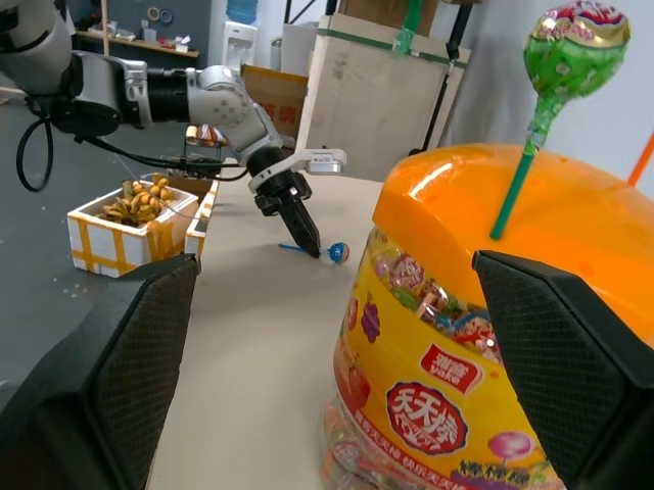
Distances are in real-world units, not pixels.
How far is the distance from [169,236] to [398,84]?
957 millimetres

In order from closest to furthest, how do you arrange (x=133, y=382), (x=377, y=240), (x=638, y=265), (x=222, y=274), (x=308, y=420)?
(x=133, y=382)
(x=638, y=265)
(x=377, y=240)
(x=308, y=420)
(x=222, y=274)

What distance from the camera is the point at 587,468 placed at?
6.3 centimetres

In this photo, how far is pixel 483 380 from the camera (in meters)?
0.152

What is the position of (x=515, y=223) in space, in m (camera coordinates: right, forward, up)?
(0.071, 0.143, 0.008)

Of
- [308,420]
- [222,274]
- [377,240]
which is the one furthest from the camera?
[222,274]

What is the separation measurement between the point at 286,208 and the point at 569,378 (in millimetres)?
415

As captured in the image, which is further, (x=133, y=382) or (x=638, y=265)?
(x=638, y=265)

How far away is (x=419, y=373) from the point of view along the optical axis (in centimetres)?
16.9

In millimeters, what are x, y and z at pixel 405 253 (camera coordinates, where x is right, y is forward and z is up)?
(36, 169, -4)

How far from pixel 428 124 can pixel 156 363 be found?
3.911 feet

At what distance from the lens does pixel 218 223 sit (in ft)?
1.766

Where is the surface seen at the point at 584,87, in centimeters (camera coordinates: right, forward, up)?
(8.2, 12.2, 4.9)

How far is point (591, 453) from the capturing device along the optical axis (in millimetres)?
61

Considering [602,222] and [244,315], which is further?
[244,315]

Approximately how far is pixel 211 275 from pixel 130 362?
0.387m

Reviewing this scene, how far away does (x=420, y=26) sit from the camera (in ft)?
3.453

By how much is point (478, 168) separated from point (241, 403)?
0.784ft

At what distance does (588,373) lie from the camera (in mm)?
62

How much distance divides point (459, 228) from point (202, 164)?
0.408 meters

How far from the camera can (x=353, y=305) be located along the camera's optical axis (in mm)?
212

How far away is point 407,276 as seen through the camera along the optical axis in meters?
0.168

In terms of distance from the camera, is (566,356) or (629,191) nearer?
(566,356)
